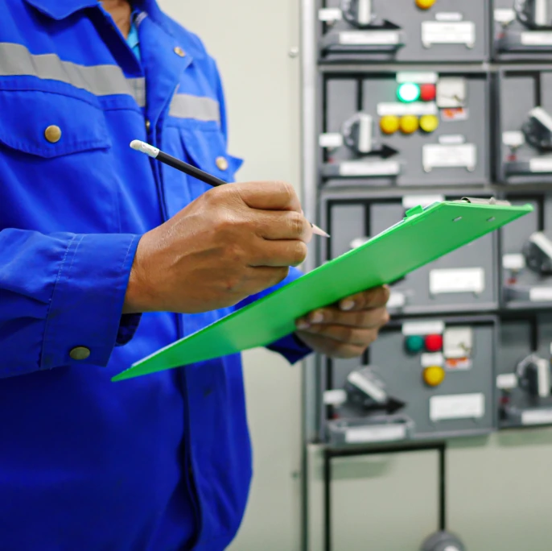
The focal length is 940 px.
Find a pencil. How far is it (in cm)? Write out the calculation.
Position in the image: (191, 171)
Endpoints: (130, 142), (328, 236)
Apparent size = √((328 − 130)² + (236 − 142)²) = 219 px
True size ≈ 15.6 cm
Depth = focal length × true size ÷ apparent size = 940 × 15.6 ÷ 219 = 67.0 cm
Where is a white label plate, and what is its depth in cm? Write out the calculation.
Position in the image: (369, 168)
Endpoints: (339, 169), (400, 167)
Apparent size = √((400 − 339)² + (169 − 167)²) = 61 px
True size ≈ 8.4 cm
Depth = focal length × true size ÷ apparent size = 940 × 8.4 ÷ 61 = 129.4 cm
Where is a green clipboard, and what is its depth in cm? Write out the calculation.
Position in the image: (340, 279)
Endpoints: (115, 379), (527, 205)
Apparent size = √((527 − 115)² + (379 − 205)²) = 447 px
True size ≈ 34.9 cm
Depth = focal length × true size ÷ apparent size = 940 × 34.9 ÷ 447 = 73.4 cm
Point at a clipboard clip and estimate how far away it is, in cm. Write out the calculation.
Position in the image: (484, 201)
Endpoints: (453, 201), (511, 203)
Apparent size = √((511 − 453)² + (203 − 201)²) = 58 px
True size ≈ 4.2 cm
Depth = focal length × true size ÷ apparent size = 940 × 4.2 ÷ 58 = 68.1 cm
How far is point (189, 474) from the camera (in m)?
0.842
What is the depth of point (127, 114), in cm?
81.4
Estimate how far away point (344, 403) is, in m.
1.346
